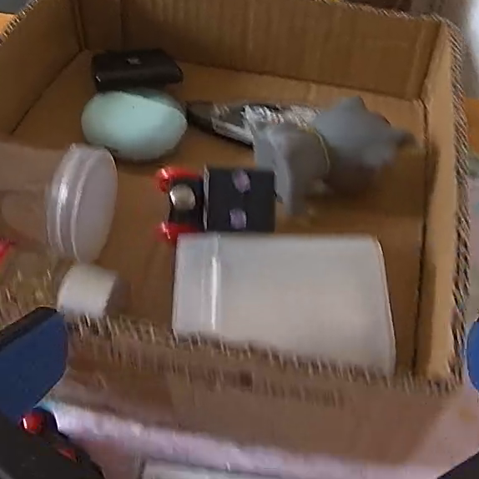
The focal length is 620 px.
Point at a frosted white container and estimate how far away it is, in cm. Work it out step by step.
Position in the image: (291, 294)
Edge pixels: (173, 302), (390, 306)
Size in the image = sqrt((390 - 173)^2 + (306 - 302)^2) = 217 px
Real size ≈ 8.3 cm
Depth = focal length * real size / size in the image = 620 * 8.3 / 217 = 23.7 cm
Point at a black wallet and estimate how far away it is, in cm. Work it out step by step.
Position in the image: (137, 69)
Edge pixels: (91, 72), (180, 68)
Size in the image = sqrt((180 - 91)^2 + (72 - 68)^2) = 89 px
Real size ≈ 5.3 cm
Depth = focal length * real size / size in the image = 620 * 5.3 / 89 = 36.9 cm
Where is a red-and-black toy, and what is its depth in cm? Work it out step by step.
Position in the image: (220, 203)
Edge pixels: (167, 205), (276, 196)
Size in the image = sqrt((276 - 167)^2 + (205 - 196)^2) = 109 px
Real size ≈ 4.5 cm
Depth = focal length * real size / size in the image = 620 * 4.5 / 109 = 25.6 cm
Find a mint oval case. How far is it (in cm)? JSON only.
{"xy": [134, 123], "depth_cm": 33.0}
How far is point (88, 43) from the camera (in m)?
0.414
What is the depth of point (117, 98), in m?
0.341
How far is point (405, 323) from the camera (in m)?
0.270
